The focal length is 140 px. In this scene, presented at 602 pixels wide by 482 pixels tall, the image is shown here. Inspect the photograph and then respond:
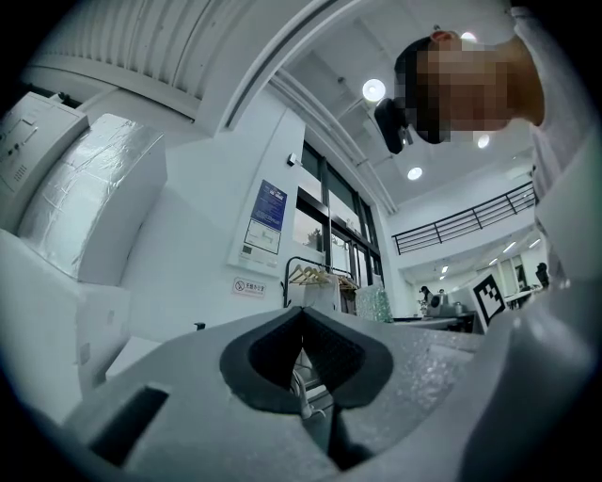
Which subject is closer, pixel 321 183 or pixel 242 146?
pixel 242 146

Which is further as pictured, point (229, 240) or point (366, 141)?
point (366, 141)

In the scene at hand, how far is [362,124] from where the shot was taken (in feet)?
10.247

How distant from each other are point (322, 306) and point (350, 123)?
4.408 m

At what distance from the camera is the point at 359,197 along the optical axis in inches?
183.30

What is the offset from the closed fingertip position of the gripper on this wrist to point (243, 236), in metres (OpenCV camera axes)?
(-0.431, -0.063, 0.884)

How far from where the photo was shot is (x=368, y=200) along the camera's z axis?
487.2 centimetres

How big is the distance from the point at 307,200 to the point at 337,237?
101.2 cm

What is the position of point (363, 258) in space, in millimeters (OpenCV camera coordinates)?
(1577, 516, 3406)

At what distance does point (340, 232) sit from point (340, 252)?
1.373 ft

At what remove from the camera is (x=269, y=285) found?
3.499 ft

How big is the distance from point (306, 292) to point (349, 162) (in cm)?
387.4

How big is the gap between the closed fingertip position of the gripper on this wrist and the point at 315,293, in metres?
1.350

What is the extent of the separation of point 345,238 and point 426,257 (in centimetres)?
383.4

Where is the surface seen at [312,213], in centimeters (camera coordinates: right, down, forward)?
(19.4, -41.8, 235.8)

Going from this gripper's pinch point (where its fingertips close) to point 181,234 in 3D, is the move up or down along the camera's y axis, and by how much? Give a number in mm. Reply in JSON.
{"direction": "up", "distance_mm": 73}

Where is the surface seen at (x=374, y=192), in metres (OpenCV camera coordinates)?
(2.719, -1.684, 4.781)

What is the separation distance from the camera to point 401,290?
14.228ft

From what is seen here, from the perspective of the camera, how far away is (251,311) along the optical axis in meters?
0.907

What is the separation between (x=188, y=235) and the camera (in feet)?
2.480

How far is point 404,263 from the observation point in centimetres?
461.9

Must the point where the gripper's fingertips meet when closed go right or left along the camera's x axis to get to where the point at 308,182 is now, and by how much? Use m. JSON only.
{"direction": "right", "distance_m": 0.145}

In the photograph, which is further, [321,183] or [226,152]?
[321,183]

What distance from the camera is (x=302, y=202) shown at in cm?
215.5

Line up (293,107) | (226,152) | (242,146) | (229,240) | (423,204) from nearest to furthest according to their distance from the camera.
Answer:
(229,240), (226,152), (242,146), (293,107), (423,204)

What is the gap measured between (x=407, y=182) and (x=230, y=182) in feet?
19.703

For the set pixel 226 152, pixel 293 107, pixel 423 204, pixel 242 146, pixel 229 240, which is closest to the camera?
pixel 229 240
